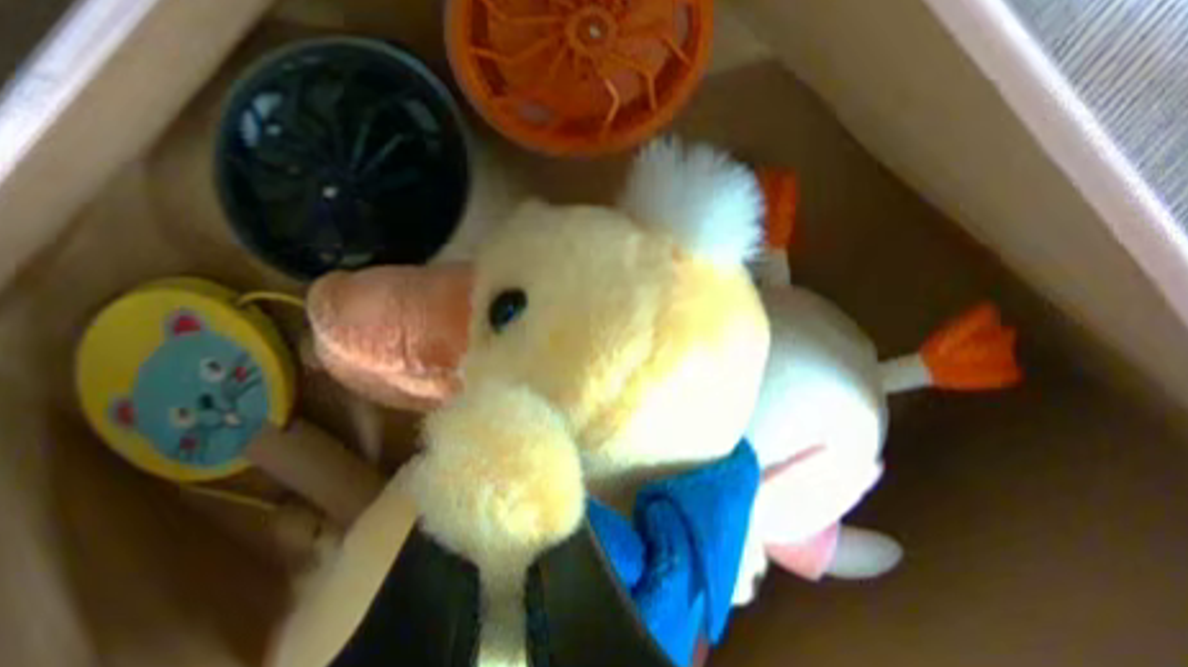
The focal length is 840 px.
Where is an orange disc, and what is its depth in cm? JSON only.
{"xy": [583, 19], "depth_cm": 15.9}
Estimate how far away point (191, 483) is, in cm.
20.9
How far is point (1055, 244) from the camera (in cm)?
12.5
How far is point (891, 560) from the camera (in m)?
0.166
